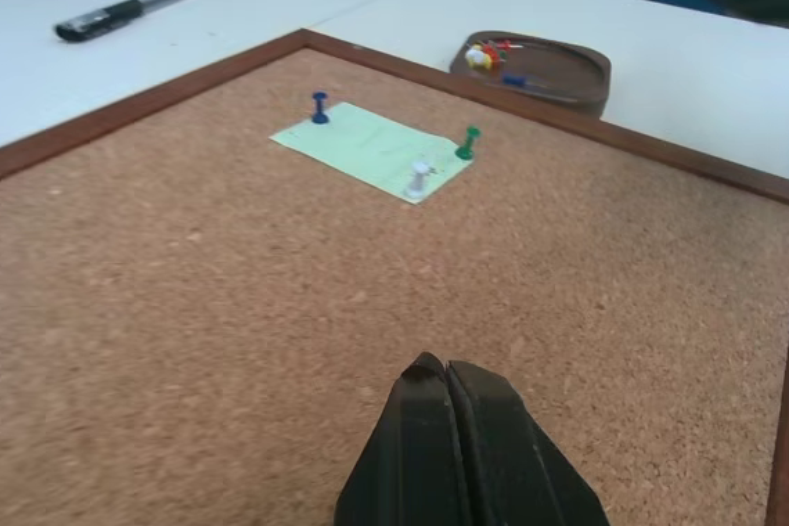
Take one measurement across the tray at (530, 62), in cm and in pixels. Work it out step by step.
Actual size: about 9.2 cm
Opposite edges: (464, 42), (609, 88)
Size in pixels = sqrt((609 - 464)^2 + (88 - 42)^2) = 152 px
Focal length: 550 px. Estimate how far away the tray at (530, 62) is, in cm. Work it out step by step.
Depth = focal length * actual size / size in pixels = 550 * 9.2 / 152 = 33.3 cm
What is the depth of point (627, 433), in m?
0.137
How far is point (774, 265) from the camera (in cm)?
19.2
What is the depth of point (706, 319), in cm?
16.9
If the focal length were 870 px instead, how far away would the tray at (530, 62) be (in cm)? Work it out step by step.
Depth = focal length * actual size / size in pixels = 870 * 9.2 / 152 = 52.7 cm
